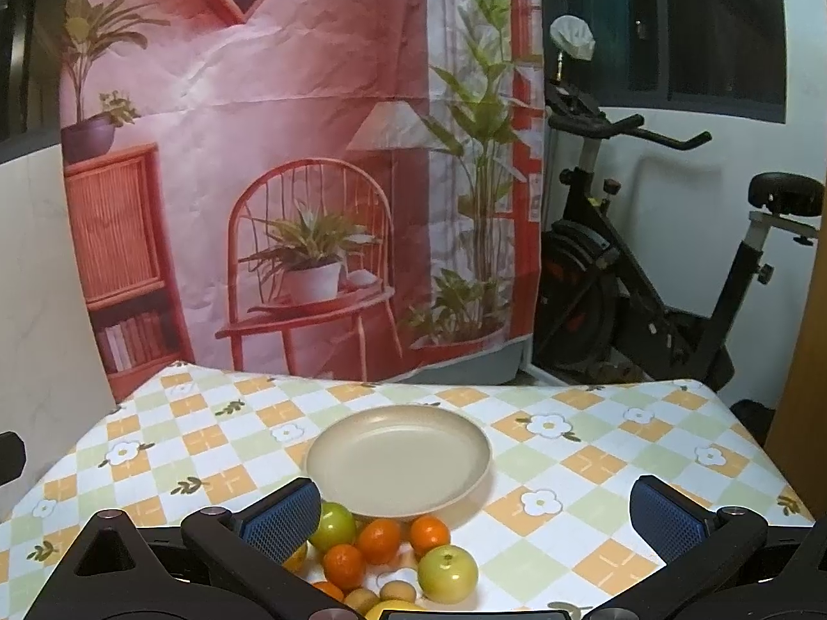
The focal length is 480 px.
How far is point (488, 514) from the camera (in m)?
0.447
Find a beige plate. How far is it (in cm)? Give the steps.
Pixel: (399, 462)
Edge pixels: (305, 461), (490, 461)
Span in the image = 490 − 305 = 185 px
Actual span ≈ 19.7 cm
Depth = focal length × actual span ÷ span in the image = 480 × 19.7 ÷ 185 = 51.1 cm
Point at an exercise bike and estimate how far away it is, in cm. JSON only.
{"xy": [598, 304], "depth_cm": 144.8}
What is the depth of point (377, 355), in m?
1.250
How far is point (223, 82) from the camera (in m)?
0.748
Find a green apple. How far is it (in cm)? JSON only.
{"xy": [335, 529], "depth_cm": 37.6}
